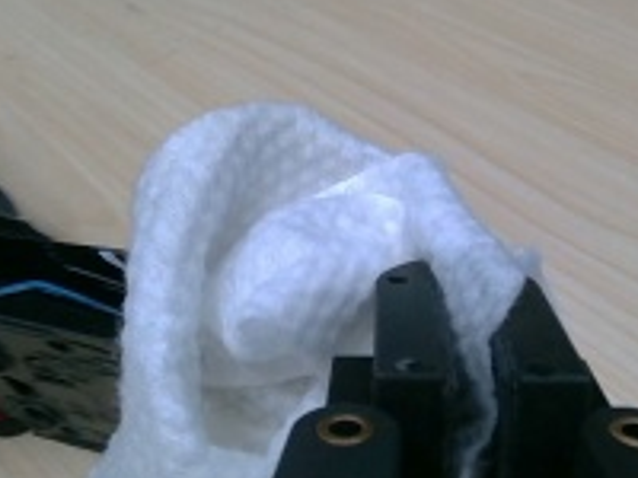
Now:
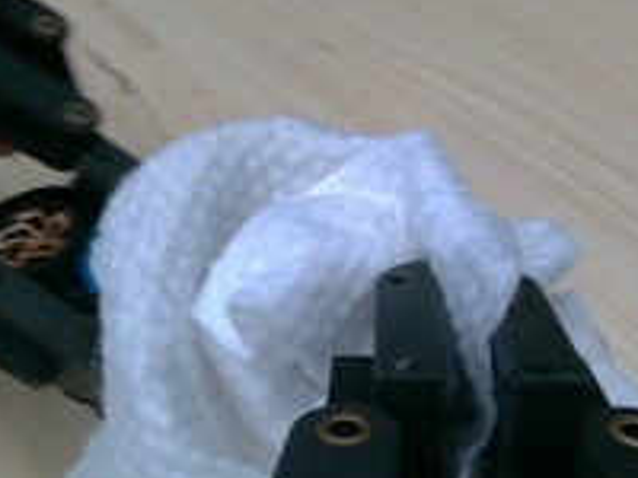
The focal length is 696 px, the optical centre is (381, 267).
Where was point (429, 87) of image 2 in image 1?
[234, 42]
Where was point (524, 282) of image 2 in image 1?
on the gripper
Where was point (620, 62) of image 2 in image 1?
[412, 11]
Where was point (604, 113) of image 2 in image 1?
[393, 56]
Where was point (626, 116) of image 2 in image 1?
[413, 58]
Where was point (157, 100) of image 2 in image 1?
out of view
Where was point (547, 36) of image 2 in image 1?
out of view
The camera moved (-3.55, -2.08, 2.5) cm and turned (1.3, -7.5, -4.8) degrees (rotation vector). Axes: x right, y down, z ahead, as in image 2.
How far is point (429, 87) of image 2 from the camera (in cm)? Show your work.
Match in image 1: (234, 42)
Lens distortion: small
With the camera's turn undone = (234, 42) rotated by (-1.3, 7.5, 4.8) degrees = (346, 56)
Disparity in x = 346 - 429 = -83 px
Pixels from centre = 346 - 381 = -35 px
Depth = (focal length · move right - pixels from centre · move ahead) / disparity = (696 · (-3.55) - (-35) · 2.5) / (-83) = (-2470.8 - (-87.5)) / (-83) = -2383.3 / (-83) = 28.7 cm
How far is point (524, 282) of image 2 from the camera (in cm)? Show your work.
Match in image 1: it moves with the camera, so can't triangulate
Depth by eye ≈ 9.9 cm
